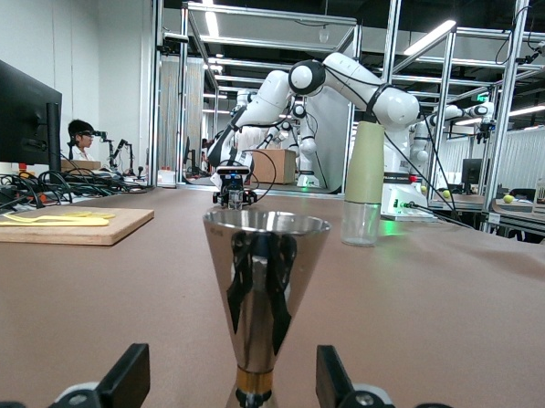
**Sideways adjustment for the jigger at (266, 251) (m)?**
0.013 meters right

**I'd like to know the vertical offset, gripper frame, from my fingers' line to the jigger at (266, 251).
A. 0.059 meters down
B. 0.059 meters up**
B

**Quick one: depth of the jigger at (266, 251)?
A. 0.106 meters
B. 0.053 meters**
A

